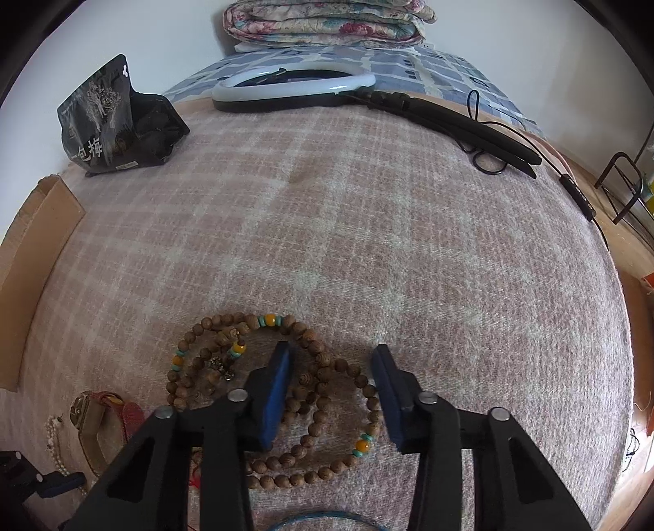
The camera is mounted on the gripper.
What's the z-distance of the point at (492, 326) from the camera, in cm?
~12 centimetres.
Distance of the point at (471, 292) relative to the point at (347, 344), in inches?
~3 inches.
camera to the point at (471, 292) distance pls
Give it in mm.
~133 millimetres.
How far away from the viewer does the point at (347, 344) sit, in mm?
~122 millimetres.
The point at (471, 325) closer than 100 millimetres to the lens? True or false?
False.
